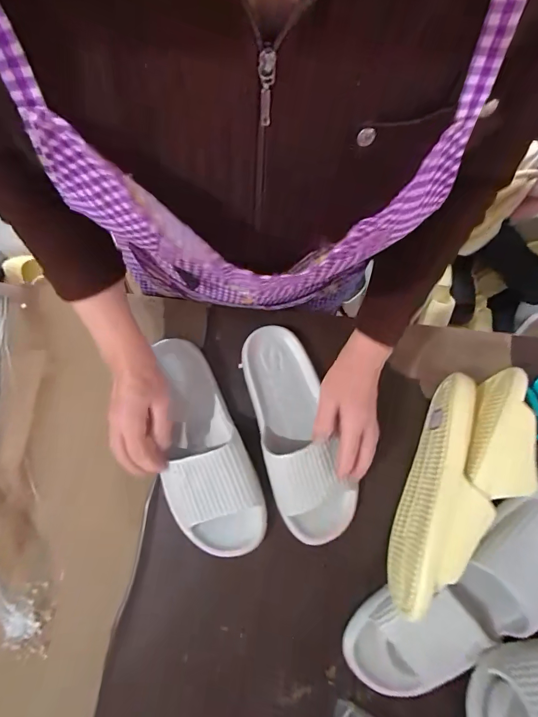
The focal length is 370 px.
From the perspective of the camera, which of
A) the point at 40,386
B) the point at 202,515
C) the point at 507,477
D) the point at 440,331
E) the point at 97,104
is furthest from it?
the point at 440,331

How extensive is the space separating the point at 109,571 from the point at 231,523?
18.6 centimetres

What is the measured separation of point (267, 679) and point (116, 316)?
0.453 metres

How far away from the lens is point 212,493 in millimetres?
432

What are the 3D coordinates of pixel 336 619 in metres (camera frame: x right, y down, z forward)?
(0.083, 0.320, 0.453)

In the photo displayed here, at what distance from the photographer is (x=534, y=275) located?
1.168m

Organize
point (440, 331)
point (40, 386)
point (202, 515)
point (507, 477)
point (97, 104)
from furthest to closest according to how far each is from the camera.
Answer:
point (440, 331), point (40, 386), point (202, 515), point (507, 477), point (97, 104)

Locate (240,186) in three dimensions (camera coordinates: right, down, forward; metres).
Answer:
(-0.016, -0.097, 0.209)

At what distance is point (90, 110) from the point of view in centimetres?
16.6

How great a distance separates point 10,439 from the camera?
1.566 ft

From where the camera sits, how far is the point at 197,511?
43.6cm

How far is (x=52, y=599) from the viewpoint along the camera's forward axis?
450 millimetres

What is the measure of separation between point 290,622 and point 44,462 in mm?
365

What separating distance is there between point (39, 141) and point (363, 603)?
1.764 ft

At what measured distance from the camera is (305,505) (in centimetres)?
44.4

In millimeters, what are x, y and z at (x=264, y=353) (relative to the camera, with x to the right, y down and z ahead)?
(-6, -7, 487)

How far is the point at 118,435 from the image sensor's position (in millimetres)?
394

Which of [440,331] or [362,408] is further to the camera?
[440,331]

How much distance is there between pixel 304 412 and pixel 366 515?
158 millimetres

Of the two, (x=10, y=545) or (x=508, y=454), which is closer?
(x=508, y=454)

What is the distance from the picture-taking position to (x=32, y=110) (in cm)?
16.0

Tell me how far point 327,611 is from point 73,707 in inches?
13.73
